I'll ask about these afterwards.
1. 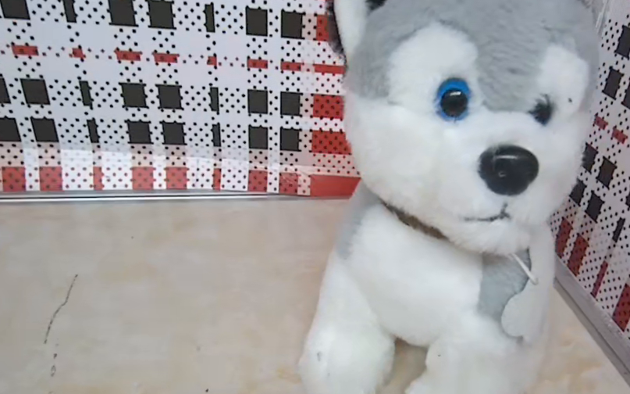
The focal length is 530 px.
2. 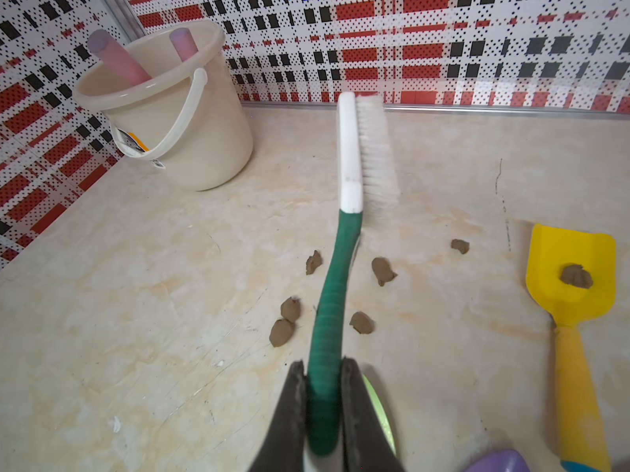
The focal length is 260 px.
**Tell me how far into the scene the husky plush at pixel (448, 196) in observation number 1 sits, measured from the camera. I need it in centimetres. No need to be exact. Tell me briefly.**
Looks like 20 cm.

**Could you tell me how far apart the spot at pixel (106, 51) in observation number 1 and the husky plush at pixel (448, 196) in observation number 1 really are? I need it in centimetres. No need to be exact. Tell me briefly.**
Around 39 cm.

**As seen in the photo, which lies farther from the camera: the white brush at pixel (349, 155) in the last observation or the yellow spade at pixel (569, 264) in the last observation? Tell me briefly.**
the yellow spade

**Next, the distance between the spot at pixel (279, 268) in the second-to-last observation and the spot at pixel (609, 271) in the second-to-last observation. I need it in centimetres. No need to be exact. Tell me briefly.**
Approximately 30 cm.

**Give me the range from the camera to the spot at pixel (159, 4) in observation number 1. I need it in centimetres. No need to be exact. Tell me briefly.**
Its depth is about 49 cm.

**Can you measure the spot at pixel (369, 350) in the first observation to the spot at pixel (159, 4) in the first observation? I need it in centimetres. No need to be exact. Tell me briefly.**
approx 34 cm

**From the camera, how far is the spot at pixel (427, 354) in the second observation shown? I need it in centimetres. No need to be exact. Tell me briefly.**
Roughly 26 cm from the viewpoint.

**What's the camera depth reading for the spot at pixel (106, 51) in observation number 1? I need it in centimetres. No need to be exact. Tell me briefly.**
The depth is 50 cm.

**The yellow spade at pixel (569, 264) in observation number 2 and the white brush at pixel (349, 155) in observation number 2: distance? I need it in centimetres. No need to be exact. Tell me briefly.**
Estimated: 28 cm.

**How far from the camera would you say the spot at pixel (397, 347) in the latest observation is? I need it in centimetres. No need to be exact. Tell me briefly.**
Somewhere near 27 cm.

